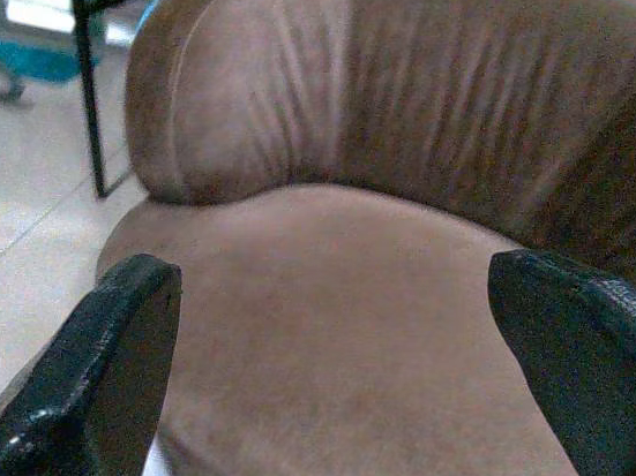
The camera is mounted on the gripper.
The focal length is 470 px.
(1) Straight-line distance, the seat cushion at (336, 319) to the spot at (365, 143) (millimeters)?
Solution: 339 mm
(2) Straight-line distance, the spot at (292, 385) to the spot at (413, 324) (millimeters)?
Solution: 151 mm
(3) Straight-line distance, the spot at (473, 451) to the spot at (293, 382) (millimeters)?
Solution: 167 mm
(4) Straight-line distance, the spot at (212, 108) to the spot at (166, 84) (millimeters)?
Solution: 63 mm
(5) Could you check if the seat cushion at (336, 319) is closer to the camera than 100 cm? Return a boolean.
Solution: true
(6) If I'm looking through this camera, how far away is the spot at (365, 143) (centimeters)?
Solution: 72.9 cm
